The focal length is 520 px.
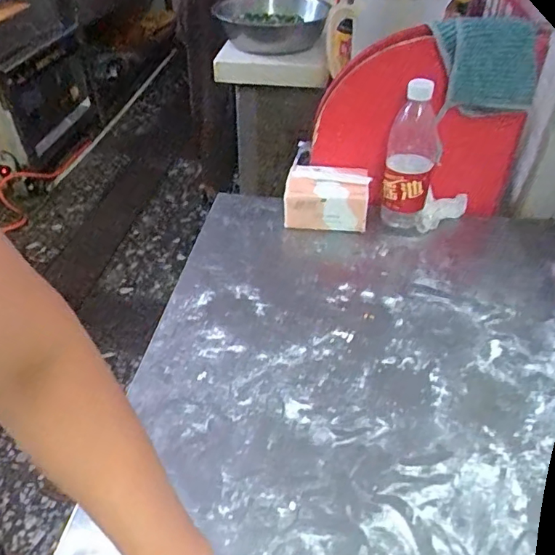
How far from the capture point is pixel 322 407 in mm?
544

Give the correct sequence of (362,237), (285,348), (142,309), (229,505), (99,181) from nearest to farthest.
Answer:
(229,505) → (285,348) → (362,237) → (142,309) → (99,181)

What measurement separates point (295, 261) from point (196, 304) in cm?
15.2

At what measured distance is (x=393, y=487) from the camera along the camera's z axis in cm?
48.2

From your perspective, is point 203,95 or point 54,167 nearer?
point 203,95

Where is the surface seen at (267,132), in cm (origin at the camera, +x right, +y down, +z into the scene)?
(-2.6, -39.0, 139.5)

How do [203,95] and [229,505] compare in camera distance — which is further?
[203,95]

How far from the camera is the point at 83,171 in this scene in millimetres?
2490

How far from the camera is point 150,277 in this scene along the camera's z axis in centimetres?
185.0

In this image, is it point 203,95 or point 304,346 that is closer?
point 304,346

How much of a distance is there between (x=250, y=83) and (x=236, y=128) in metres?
0.227

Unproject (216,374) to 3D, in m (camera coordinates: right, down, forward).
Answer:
(-0.067, 0.108, 0.575)

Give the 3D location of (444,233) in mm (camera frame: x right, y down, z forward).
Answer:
(251, -66, 777)

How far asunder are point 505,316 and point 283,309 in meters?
0.278

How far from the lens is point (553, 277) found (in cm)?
70.4

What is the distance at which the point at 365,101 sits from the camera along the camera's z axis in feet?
3.227

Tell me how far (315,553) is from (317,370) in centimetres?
19.8

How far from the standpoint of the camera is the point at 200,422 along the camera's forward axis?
533 millimetres

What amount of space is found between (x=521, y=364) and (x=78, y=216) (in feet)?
6.103

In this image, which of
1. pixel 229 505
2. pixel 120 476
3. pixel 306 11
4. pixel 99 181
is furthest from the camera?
pixel 99 181

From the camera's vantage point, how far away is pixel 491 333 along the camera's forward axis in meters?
0.625

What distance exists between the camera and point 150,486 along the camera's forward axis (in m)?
0.350

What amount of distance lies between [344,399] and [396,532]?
141mm
